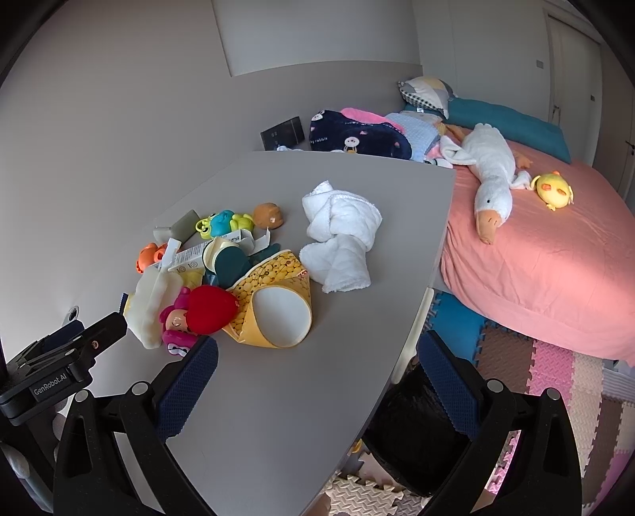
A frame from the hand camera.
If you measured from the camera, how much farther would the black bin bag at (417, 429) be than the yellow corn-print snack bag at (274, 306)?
0.457 meters
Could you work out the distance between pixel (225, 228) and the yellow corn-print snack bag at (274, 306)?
0.165 meters
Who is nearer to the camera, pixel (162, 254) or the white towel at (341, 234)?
the white towel at (341, 234)
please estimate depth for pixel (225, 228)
0.293 meters
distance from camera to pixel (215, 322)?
0.179 meters
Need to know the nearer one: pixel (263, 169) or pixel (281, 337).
pixel (281, 337)
